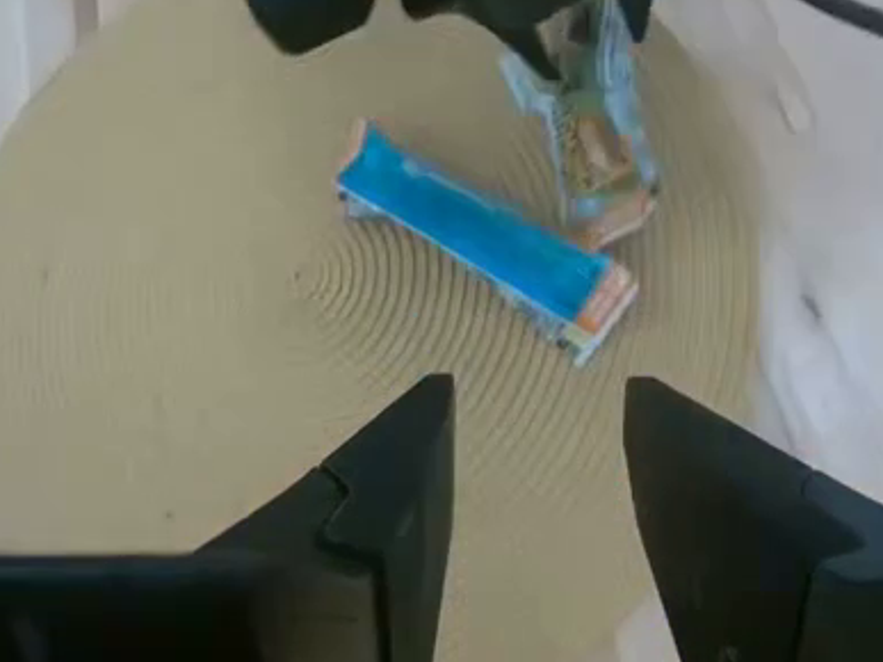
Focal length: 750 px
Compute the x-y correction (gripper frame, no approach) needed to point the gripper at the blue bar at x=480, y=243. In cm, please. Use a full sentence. Aligning the claw with the blue bar at x=480, y=243 in the gripper's frame takes 0.8 cm left and 3.2 cm down.
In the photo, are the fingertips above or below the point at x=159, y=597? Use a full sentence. The fingertips appear above the point at x=159, y=597 in the photo.
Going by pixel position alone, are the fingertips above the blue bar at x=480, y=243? No.
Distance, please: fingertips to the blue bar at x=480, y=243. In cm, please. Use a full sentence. The separation between the fingertips and the blue bar at x=480, y=243 measures 17.9 cm.
